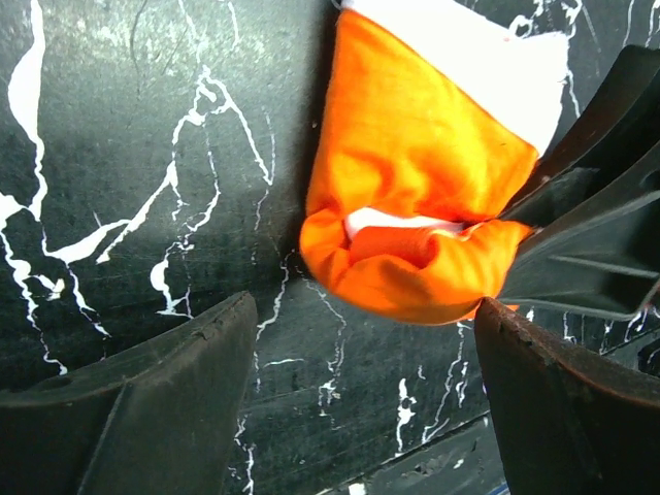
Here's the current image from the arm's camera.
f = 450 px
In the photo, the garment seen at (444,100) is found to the right of the gripper.
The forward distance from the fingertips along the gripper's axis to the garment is 5.9 cm.
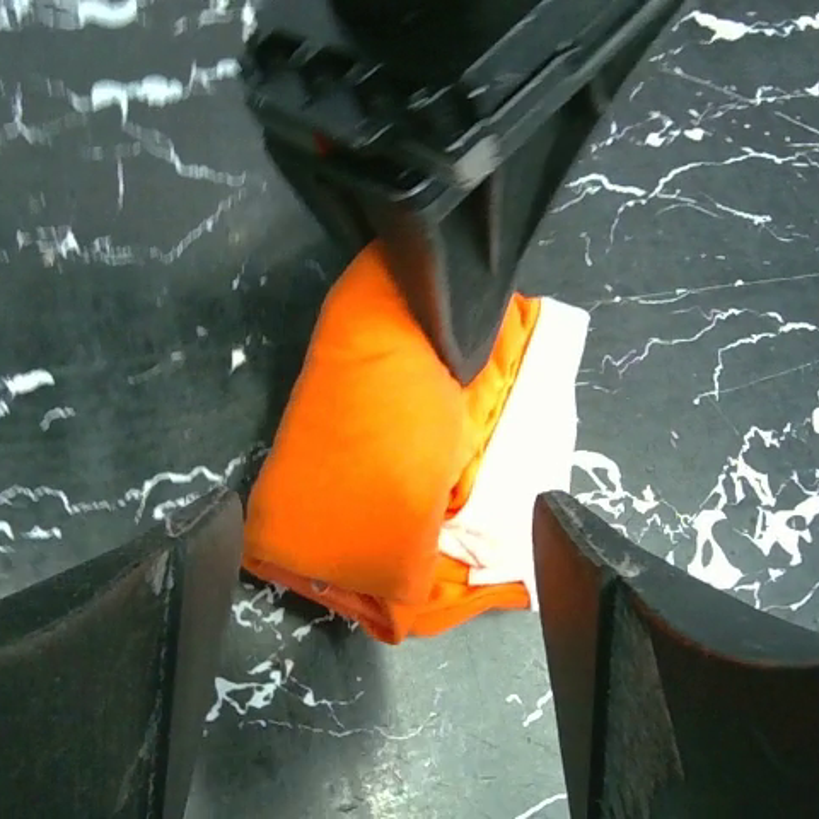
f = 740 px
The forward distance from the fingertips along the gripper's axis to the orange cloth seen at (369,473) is 2.4 cm.
